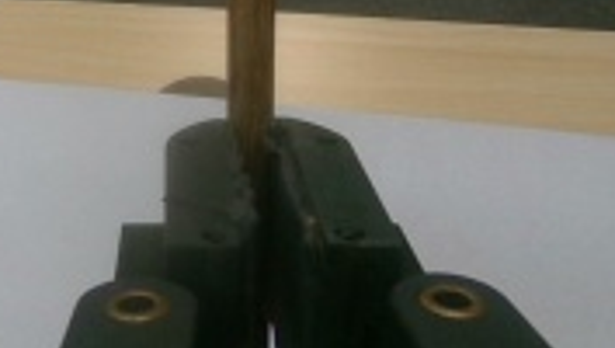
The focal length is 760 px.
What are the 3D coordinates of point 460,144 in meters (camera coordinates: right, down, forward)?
(0.066, -0.014, 0.352)

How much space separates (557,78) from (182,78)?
0.195 meters

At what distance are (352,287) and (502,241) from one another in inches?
9.98

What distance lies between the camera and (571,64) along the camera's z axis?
422 mm

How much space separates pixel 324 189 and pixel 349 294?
0.51 inches

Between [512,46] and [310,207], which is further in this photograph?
[512,46]

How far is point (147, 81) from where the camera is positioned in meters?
0.399

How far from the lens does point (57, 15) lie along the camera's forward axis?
43.3cm

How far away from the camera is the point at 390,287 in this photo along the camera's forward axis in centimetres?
7.7

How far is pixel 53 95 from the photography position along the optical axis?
1.175 feet

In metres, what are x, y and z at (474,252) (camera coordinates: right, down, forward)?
(0.064, 0.030, 0.315)

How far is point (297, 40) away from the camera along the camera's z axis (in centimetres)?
42.7

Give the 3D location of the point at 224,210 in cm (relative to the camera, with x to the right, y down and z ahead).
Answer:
(-0.9, 0.4, 8.1)

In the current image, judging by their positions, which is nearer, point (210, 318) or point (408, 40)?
point (210, 318)

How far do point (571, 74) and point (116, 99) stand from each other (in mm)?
235

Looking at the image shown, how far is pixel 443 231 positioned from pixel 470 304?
25.0 cm

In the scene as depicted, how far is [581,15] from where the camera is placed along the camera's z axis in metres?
1.504

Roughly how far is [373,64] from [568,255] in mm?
149

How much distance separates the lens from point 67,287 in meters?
0.291

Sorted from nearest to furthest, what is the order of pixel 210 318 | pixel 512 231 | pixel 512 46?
pixel 210 318 → pixel 512 231 → pixel 512 46

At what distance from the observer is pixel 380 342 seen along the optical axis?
0.247 ft

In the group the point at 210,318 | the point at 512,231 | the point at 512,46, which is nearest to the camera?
the point at 210,318
